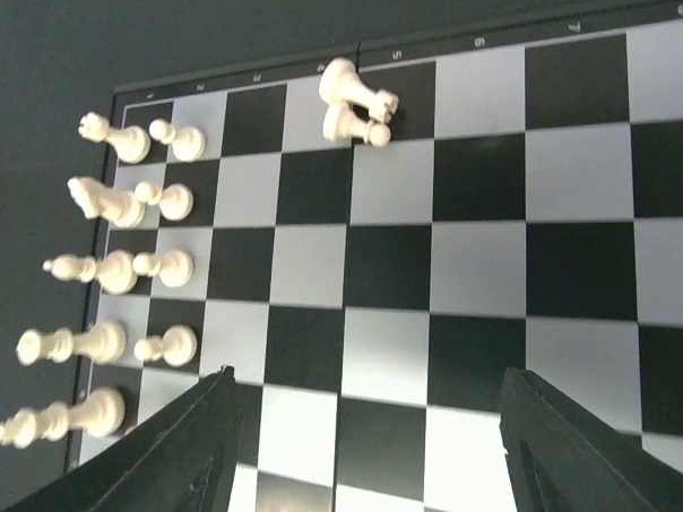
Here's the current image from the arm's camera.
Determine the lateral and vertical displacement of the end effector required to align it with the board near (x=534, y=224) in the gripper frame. Right by 5.4 centimeters, up by 1.4 centimeters
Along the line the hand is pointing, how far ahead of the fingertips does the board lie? Around 6.2 centimeters
